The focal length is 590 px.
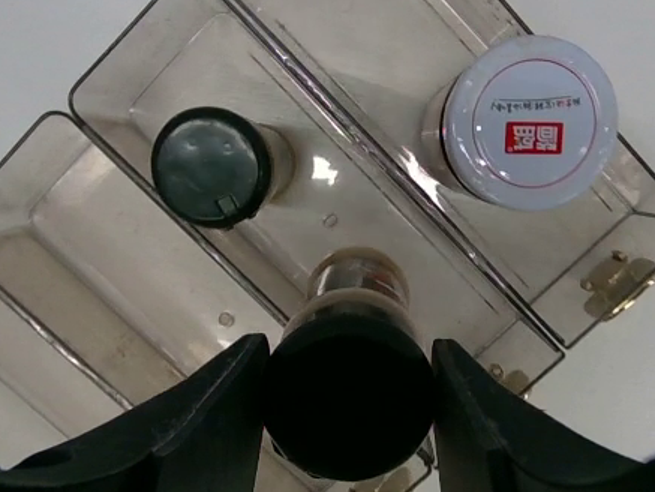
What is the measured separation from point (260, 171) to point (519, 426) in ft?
0.46

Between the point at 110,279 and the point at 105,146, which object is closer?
the point at 105,146

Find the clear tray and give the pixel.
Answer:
(81, 219)

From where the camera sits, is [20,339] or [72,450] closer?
[72,450]

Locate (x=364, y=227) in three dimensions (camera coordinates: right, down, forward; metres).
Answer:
(0.020, -0.009, 0.308)

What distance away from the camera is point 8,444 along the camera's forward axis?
0.34 m

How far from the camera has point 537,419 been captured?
8.7cm

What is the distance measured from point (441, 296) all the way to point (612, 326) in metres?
0.10

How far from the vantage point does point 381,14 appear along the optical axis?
0.29m

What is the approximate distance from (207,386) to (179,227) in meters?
0.22

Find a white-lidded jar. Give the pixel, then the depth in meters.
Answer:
(529, 122), 0.202 meters

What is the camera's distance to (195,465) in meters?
0.09

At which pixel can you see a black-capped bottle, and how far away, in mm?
(351, 389), 125 mm

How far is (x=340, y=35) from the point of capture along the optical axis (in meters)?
0.29

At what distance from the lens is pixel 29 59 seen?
30.8cm

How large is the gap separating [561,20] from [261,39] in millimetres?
152

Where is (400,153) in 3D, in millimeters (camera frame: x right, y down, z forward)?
(38, -47, 301)

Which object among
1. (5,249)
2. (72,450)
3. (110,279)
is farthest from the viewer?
(110,279)

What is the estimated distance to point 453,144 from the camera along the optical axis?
8.15 inches

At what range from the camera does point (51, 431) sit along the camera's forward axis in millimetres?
336
